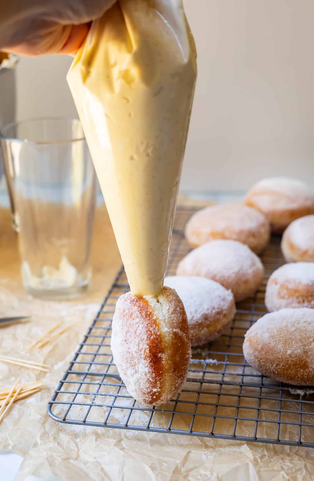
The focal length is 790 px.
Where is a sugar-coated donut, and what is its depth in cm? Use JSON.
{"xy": [151, 345], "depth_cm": 57.1}
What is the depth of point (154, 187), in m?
0.522
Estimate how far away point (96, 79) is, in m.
0.502
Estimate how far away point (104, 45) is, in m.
0.499
